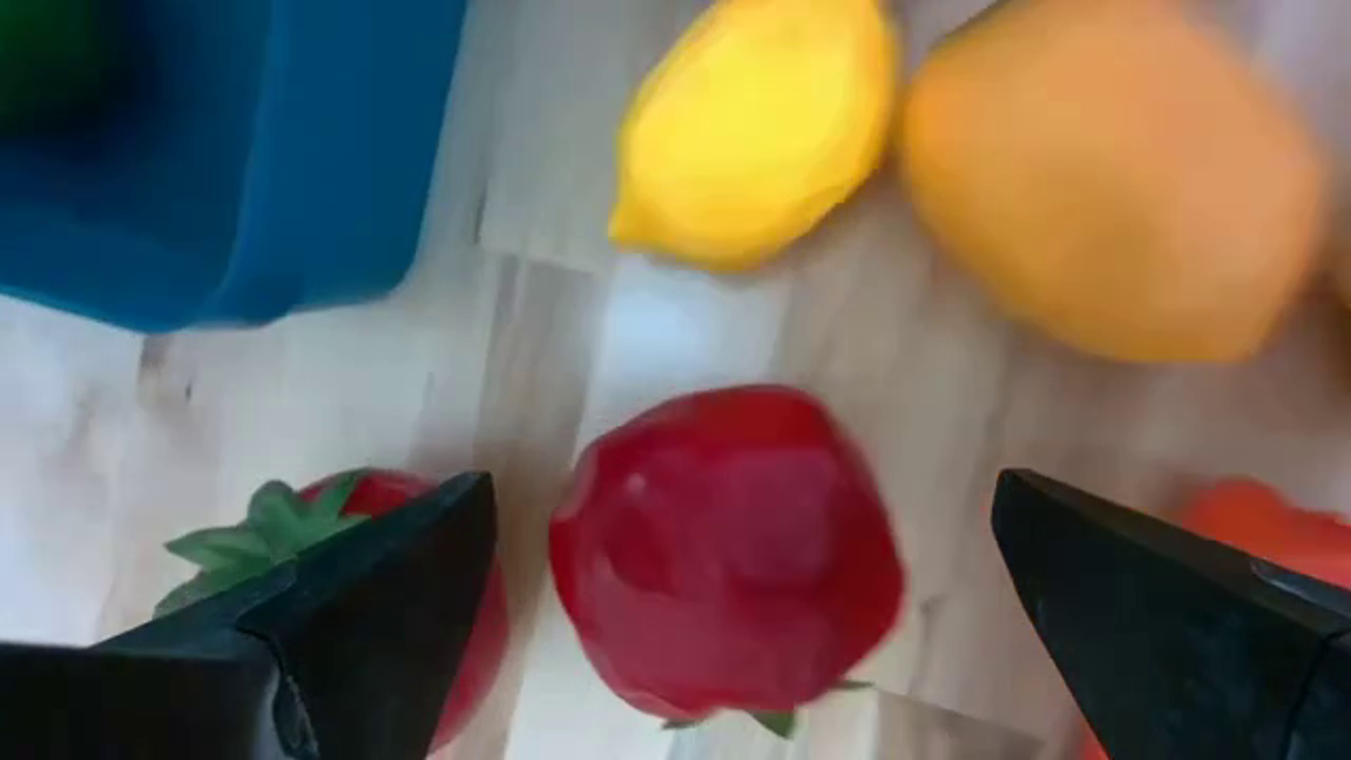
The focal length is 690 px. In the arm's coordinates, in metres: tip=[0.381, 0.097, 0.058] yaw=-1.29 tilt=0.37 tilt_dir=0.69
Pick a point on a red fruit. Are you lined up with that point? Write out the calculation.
Red fruit: pixel (729, 577)
Going straight down, the gripper lands at: (748, 498)
Gap right in the image ≈ -0.004 m
Gap up in the image ≈ -0.012 m
Image right, in the arm's axes = (cos(yaw), sin(yaw)) = (cos(-1.29), sin(-1.29)) = (0.277, -0.961)
Image up, in the arm's axes = (-sin(yaw), cos(yaw)) = (0.961, 0.277)
Move = gap right × image right + gap up × image up = -0.004 × (0.277, -0.961) + (-0.012) × (0.961, 0.277) = (-0.013, 0.001) m
Goal = tip + move = (0.381, 0.097) + (-0.013, 0.001) = (0.368, 0.098) m
Distance to move = √((-0.013)² + 0.001²) = 0.013 m
Lined up (within 0.02 m)? 0.013 < 0.02, so yes
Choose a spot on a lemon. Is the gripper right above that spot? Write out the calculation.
Lemon: pixel (752, 134)
Going straight down, the gripper lands at: (748, 498)
Gap right in the image ≈ 0.000 m
Gap up in the image ≈ 0.066 m
Image right, in the arm's axes = (cos(yaw), sin(yaw)) = (cos(-1.29), sin(-1.29)) = (0.277, -0.961)
Image up, in the arm's axes = (-sin(yaw), cos(yaw)) = (0.961, 0.277)
Move = gap right × image right + gap up × image up = 0.000 × (0.277, -0.961) + 0.066 × (0.961, 0.277) = (0.063, 0.018) m
Goal = tip + move = (0.381, 0.097) + (0.063, 0.018) = (0.444, 0.115) m
Distance to move = √(0.063² + 0.018²) = 0.066 m
Lined up (within 0.02 m)? 0.066 ≥ 0.02, so no
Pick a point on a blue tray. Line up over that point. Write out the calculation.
Blue tray: pixel (218, 210)
Going straight down, the gripper lands at: (748, 498)
Gap right in the image ≈ -0.150 m
Gap up in the image ≈ 0.068 m
Image right, in the arm's axes = (cos(yaw), sin(yaw)) = (cos(-1.29), sin(-1.29)) = (0.277, -0.961)
Image up, in the arm's axes = (-sin(yaw), cos(yaw)) = (0.961, 0.277)
Move = gap right × image right + gap up × image up = -0.150 × (0.277, -0.961) + 0.068 × (0.961, 0.277) = (0.024, 0.163) m
Goal = tip + move = (0.381, 0.097) + (0.024, 0.163) = (0.405, 0.260) m
Distance to move = √(0.024² + 0.163²) = 0.165 m
Lined up already (within 0.02 m)? 0.165 ≥ 0.02, so no
